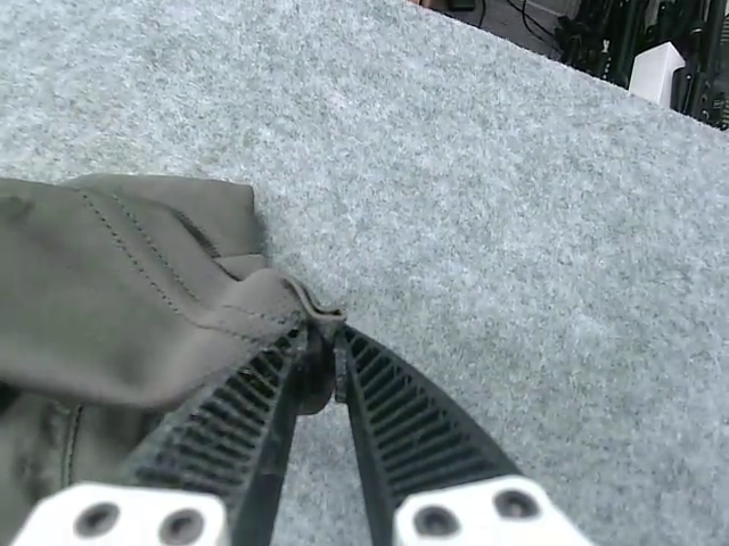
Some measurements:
<question>How far into the scene is the spot at <65, 170>, counting from the camera, in centimetres?</question>
<answer>About 20.7 centimetres.</answer>
<question>Estimate how far from the lens the spot at <326, 18> is. I need it in centimetres.</question>
<answer>About 22.4 centimetres.</answer>
<question>Find the distance between the spot at <482, 347> and the camera. I need it in centimetres.</question>
<answer>About 18.8 centimetres.</answer>
<question>depth from camera for the spot at <581, 129>
I need it in centimetres.</question>
<answer>About 21.4 centimetres.</answer>
<question>I need the actual distance from the spot at <65, 170> to the spot at <541, 185>, not the on-screen one. I need it in centimetres.</question>
<answer>About 18.9 centimetres.</answer>
<question>So how far away from us is the spot at <330, 238> in this picture, in centimetres?</question>
<answer>About 19.9 centimetres.</answer>
<question>Q: distance between the spot at <581, 129> and the spot at <326, 18>, in centimetres?</question>
<answer>About 11.7 centimetres.</answer>
